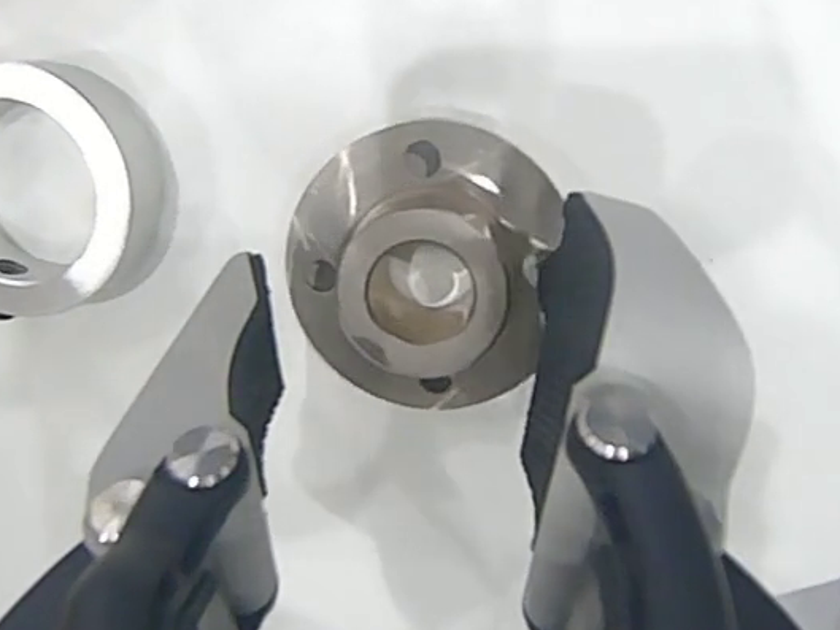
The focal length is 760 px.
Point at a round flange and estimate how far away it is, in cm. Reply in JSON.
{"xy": [421, 235], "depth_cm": 12.2}
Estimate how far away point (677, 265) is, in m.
0.104
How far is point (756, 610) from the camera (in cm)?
7.7
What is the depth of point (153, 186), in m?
0.152
